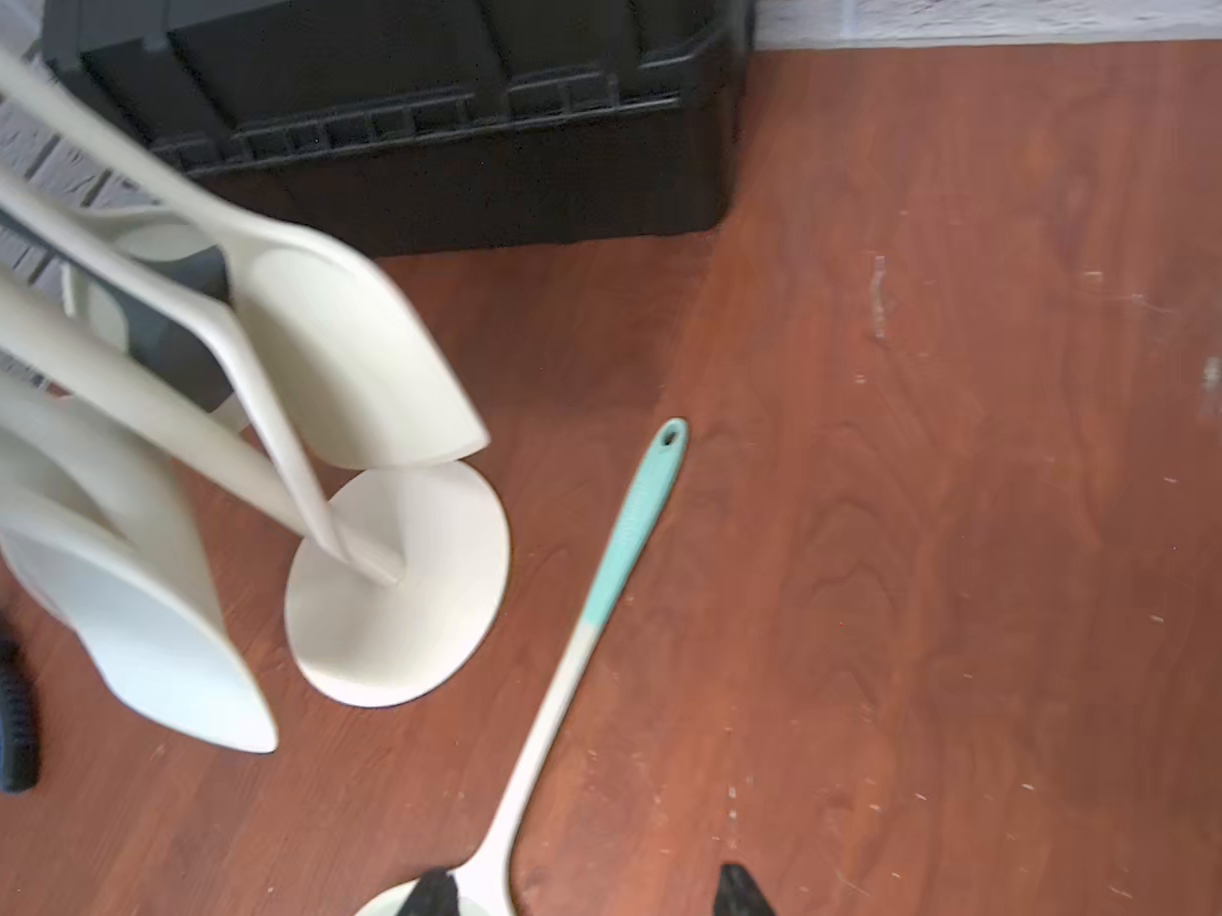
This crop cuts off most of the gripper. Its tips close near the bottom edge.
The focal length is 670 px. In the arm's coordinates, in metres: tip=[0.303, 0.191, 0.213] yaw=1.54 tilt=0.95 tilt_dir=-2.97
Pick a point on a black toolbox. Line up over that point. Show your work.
Black toolbox: at (410, 92)
Going straight down, the gripper lands at: (729, 892)
Error right in the image ~ -0.123 m
Error up in the image ~ 0.349 m
Image right, in the arm's axes = (cos(yaw), sin(yaw)) = (cos(1.54), sin(1.54)) = (0.031, 1.000)
Image up, in the arm's axes = (-sin(yaw), cos(yaw)) = (-1.000, 0.031)
Move = error right * image right + error up * image up = -0.123 * (0.031, 1.000) + 0.349 * (-1.000, 0.031) = (-0.353, -0.112) m
Goal = tip + move = (0.303, 0.191) + (-0.353, -0.112) = (-0.050, 0.079) m
Length of the move = sqrt((-0.353)**2 + (-0.112)**2) = 0.370 m
Lined up before moving (within 0.02 m)? 0.370 >= 0.02, so no
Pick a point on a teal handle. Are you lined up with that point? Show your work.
Teal handle: at (656, 475)
Going straight down, the gripper lands at: (729, 892)
Error right in the image ~ -0.020 m
Error up in the image ~ 0.176 m
Image right, in the arm's axes = (cos(yaw), sin(yaw)) = (cos(1.54), sin(1.54)) = (0.031, 1.000)
Image up, in the arm's axes = (-sin(yaw), cos(yaw)) = (-1.000, 0.031)
Move = error right * image right + error up * image up = -0.020 * (0.031, 1.000) + 0.176 * (-1.000, 0.031) = (-0.177, -0.015) m
Goal = tip + move = (0.303, 0.191) + (-0.177, -0.015) = (0.126, 0.176) m
Length of the move = sqrt((-0.177)**2 + (-0.015)**2) = 0.178 m
Lined up (within 0.02 m)? 0.178 >= 0.02, so no
